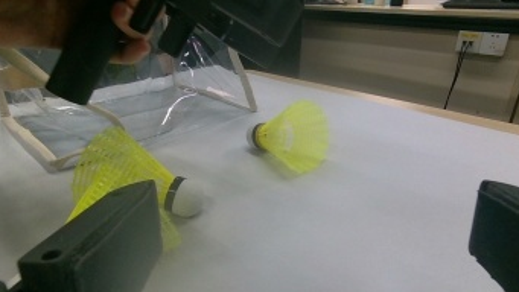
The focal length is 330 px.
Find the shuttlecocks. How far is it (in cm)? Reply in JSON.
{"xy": [291, 136], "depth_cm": 32.6}
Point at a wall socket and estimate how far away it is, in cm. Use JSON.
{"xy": [483, 41], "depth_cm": 125.6}
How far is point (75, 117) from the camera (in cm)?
41.2
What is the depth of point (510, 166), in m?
0.307
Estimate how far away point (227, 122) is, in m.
0.411
